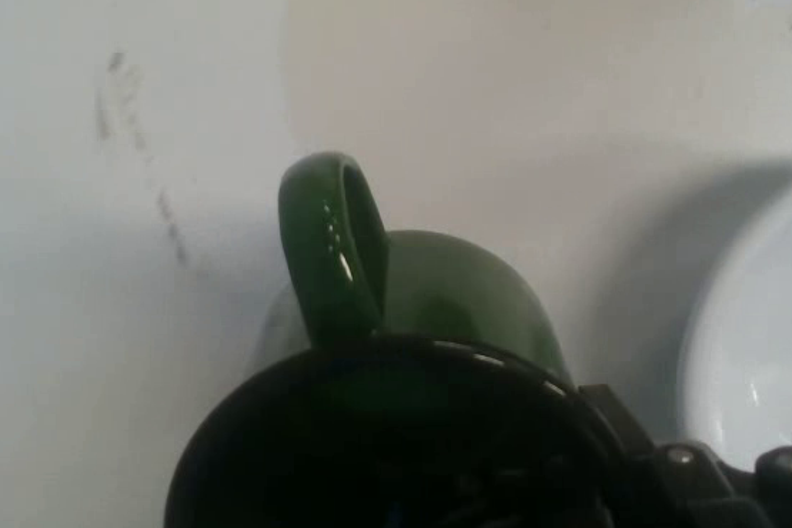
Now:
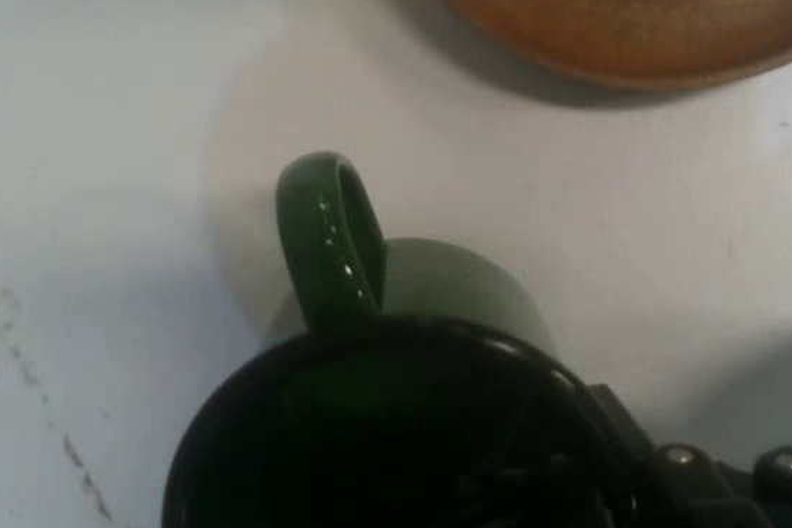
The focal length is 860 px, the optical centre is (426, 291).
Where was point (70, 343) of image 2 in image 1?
[176, 116]
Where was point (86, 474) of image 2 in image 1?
[174, 223]
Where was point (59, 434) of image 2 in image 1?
[157, 189]
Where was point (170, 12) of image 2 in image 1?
out of view
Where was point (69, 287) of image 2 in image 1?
[181, 72]
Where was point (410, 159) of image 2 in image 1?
out of view
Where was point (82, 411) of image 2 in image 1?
[178, 172]
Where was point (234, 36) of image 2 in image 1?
out of view
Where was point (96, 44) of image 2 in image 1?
out of view
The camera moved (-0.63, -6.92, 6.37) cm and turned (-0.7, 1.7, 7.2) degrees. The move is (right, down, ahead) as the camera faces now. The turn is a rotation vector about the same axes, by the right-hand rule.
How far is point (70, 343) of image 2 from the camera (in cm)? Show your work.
Same point in image 1: (176, 116)
Lens distortion: small
With the camera's turn undone = (176, 116) rotated by (0.7, -1.7, -7.2) degrees = (127, 138)
Disparity in y = 138 - 343 = -205 px
Pixels from centre = 138 - 291 = -153 px
Depth = (focal length · move down - pixels from centre · move ahead) / disparity = (860 · (-6.92) - (-153) · 6.37) / (-205) = (-5951.2 - (-974.61)) / (-205) = -4976.59 / (-205) = 24.3 cm
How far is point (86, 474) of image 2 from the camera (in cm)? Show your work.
Same point in image 1: (174, 223)
Lens distortion: small
With the camera's turn undone = (174, 223) rotated by (0.7, -1.7, -7.2) degrees = (139, 246)
Disparity in y = 246 - 474 = -228 px
Pixels from centre = 246 - 291 = -45 px
Depth = (focal length · move down - pixels from centre · move ahead) / disparity = (860 · (-6.92) - (-45) · 6.37) / (-228) = (-5951.2 - (-286.65)) / (-228) = -5664.55 / (-228) = 24.8 cm
